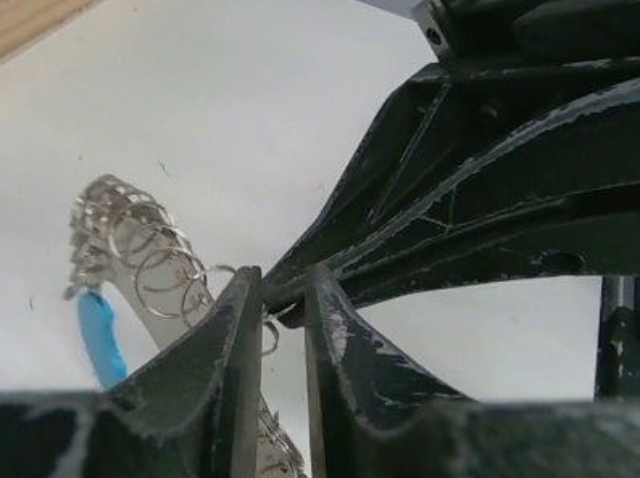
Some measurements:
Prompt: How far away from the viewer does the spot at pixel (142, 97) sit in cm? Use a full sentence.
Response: Measured from the camera, the spot at pixel (142, 97) is 48.4 cm away.

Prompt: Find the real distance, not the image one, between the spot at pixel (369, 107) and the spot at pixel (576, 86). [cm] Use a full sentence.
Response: The actual distance between the spot at pixel (369, 107) and the spot at pixel (576, 86) is close to 41.2 cm.

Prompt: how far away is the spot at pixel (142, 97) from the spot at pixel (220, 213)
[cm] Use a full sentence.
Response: The spot at pixel (220, 213) and the spot at pixel (142, 97) are 13.8 cm apart.

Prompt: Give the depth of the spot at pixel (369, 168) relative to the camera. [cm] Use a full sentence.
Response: As far as I can tell, the spot at pixel (369, 168) is 18.6 cm from the camera.

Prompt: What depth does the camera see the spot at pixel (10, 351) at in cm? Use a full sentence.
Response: Looking through the camera, the spot at pixel (10, 351) is about 31.6 cm away.

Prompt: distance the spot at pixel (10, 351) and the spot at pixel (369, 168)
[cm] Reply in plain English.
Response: Straight-line distance, the spot at pixel (10, 351) to the spot at pixel (369, 168): 22.9 cm.

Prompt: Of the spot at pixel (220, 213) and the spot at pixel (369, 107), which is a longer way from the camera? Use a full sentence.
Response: Between the spot at pixel (220, 213) and the spot at pixel (369, 107), the greater distance from the camera belongs to the spot at pixel (369, 107).

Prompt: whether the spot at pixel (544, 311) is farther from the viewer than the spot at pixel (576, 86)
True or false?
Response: True

